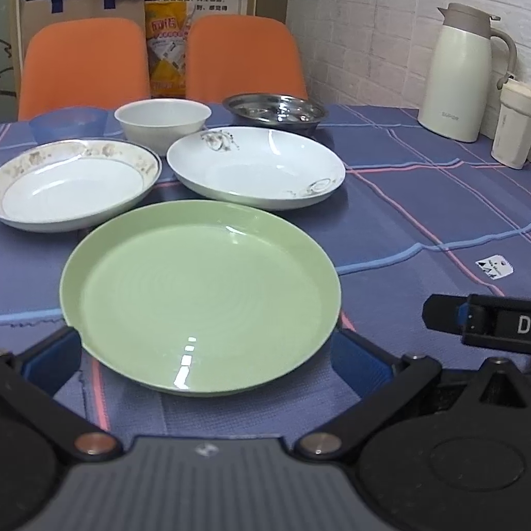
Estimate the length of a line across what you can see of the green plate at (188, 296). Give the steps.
Physical size ≈ 17.2 cm
Edges: (60, 297), (340, 297)
Apparent size = 340 - 60 = 280 px
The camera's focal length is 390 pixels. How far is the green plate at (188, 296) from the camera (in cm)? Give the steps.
Depth = focal length · physical size / apparent size = 390 · 17.2 / 280 = 24.0 cm
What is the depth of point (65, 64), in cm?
87.9
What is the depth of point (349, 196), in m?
0.373
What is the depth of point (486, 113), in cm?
59.5
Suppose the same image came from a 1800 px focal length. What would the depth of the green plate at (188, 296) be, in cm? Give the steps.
Depth = focal length · physical size / apparent size = 1800 · 17.2 / 280 = 110.6 cm
